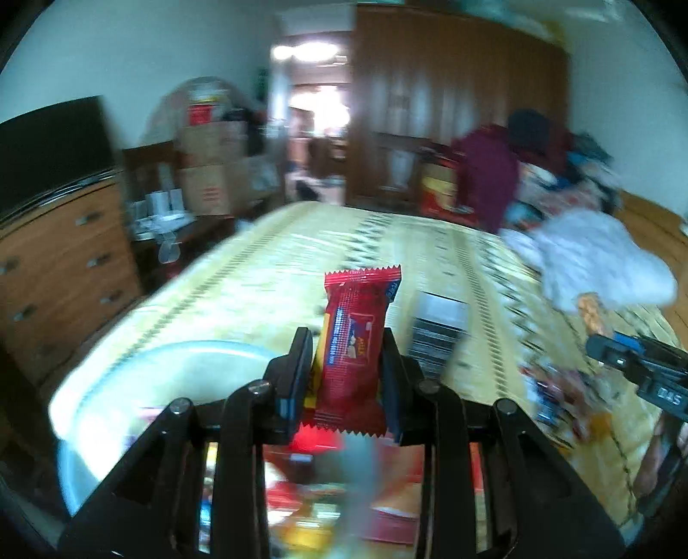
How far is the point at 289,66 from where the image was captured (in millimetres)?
1925

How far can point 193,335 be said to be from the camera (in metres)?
0.468

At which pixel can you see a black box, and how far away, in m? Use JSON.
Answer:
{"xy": [439, 327], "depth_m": 0.304}

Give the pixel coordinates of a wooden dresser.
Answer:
(56, 267)

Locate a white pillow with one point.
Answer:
[602, 267]

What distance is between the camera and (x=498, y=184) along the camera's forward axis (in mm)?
1364

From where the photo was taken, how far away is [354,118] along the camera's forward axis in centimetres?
182.1

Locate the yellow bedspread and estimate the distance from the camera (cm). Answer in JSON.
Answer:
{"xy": [387, 241], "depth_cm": 96.9}

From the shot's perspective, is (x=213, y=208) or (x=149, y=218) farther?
(x=213, y=208)

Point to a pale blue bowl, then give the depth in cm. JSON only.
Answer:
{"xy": [129, 370], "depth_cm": 24.4}

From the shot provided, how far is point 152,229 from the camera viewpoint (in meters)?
1.034

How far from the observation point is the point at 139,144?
42.47 inches

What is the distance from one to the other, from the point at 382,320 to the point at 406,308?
0.543m

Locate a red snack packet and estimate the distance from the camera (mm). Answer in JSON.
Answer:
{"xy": [355, 327], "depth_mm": 105}

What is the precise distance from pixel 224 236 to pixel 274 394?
161.4 cm

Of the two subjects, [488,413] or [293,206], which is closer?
[488,413]

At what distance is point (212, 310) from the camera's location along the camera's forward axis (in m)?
0.541

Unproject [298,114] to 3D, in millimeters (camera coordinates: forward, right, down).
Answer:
(2583, -465, -1806)

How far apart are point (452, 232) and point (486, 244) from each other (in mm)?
168

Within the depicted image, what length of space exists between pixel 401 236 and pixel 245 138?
4.512 feet

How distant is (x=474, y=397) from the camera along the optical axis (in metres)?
0.403

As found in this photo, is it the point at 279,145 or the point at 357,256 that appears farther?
the point at 279,145

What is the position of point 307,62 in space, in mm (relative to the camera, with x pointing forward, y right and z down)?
(2127, -339, -2236)
